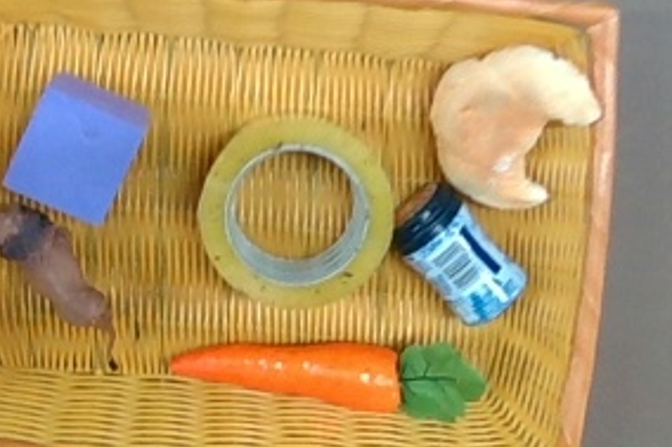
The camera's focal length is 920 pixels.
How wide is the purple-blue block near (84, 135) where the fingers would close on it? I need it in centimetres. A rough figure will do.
6 cm

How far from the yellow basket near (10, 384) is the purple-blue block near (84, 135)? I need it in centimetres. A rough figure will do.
17 cm

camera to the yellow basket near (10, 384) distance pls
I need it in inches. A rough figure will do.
22 in

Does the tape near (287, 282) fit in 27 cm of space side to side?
Yes

